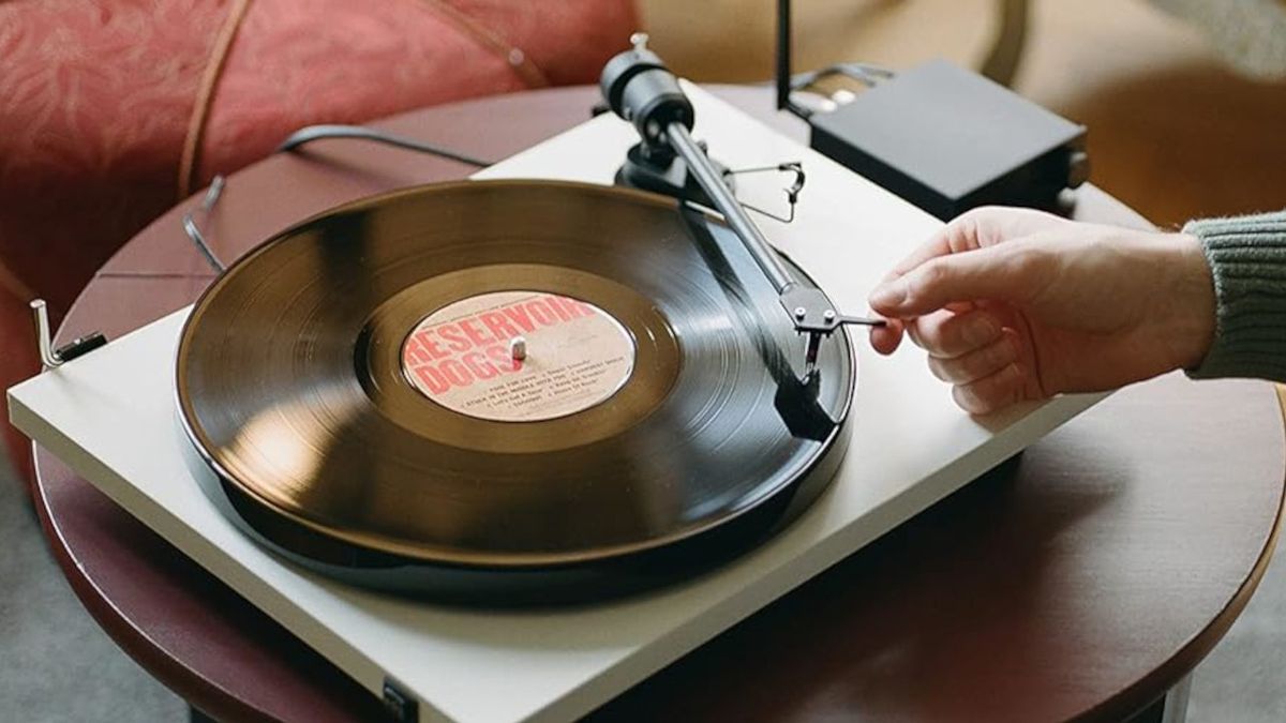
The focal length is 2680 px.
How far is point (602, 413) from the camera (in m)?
1.152
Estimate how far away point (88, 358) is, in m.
1.199
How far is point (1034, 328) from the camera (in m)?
1.239
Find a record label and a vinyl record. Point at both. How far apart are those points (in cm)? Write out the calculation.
Record label: at (519, 356), depth ≈ 119.7 cm
Vinyl record: at (506, 392), depth ≈ 117.4 cm
Difference in the image plane ≈ 1.7 cm
Depth difference = 119.7 − 117.4 = 2.3 cm
Straight-line distance = √(difference in the image plane² + depth difference²) = √(1.7² + 2.3²) = 2.9 cm
